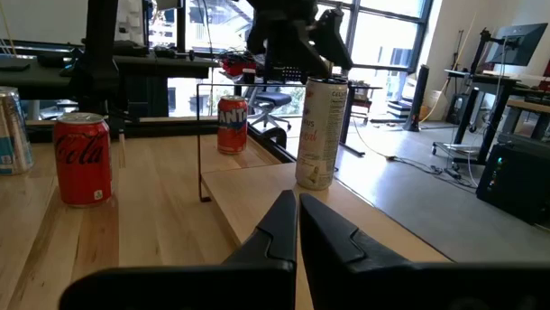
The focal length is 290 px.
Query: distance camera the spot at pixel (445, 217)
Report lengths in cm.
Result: 217.2 centimeters.
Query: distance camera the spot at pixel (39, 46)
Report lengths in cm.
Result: 252.1 centimeters.
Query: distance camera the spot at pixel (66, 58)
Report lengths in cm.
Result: 116.7 centimeters.
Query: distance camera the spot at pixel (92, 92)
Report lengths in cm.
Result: 61.9 centimeters.
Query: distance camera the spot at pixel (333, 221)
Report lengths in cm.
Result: 7.8 centimeters.
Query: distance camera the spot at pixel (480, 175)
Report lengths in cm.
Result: 291.4 centimeters.
